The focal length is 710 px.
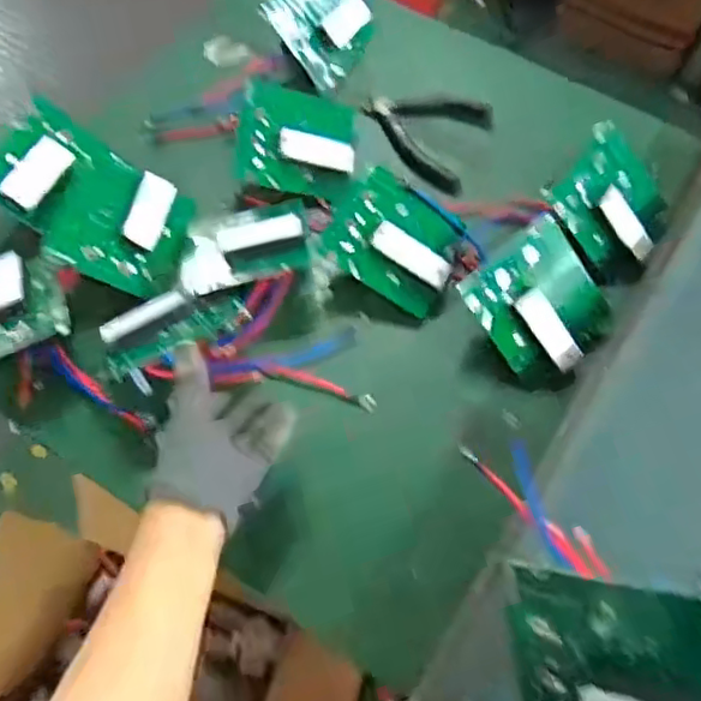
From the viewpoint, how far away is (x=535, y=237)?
668 mm

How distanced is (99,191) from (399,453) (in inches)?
15.88

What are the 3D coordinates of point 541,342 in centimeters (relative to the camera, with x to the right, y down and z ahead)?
(18.4, -0.8, 67.7)

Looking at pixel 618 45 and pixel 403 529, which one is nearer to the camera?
pixel 403 529

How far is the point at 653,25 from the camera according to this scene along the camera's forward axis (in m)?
1.695

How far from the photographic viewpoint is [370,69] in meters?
0.865

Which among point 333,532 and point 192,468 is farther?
point 333,532

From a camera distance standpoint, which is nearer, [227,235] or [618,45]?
[227,235]

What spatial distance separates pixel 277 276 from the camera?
71.5cm

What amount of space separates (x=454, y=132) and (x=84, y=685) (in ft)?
2.250

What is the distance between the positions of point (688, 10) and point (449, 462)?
148.8cm

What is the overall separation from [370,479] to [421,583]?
0.102m

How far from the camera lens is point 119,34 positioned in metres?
2.302

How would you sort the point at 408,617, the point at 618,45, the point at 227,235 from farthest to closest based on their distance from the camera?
the point at 618,45 > the point at 227,235 > the point at 408,617

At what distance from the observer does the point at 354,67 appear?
863 mm

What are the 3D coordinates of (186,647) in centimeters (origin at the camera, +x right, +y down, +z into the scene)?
(-9.3, 16.9, 42.9)

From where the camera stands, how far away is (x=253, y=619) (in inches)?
44.01

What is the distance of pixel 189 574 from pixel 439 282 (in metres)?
0.379

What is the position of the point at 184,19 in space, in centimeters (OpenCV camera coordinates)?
(-54.3, -108.0, 225.5)

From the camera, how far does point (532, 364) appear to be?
0.688m

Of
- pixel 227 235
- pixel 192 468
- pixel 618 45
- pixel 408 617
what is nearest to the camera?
pixel 192 468

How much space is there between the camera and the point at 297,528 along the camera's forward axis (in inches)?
27.16

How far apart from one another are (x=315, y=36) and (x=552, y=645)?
2.315 feet
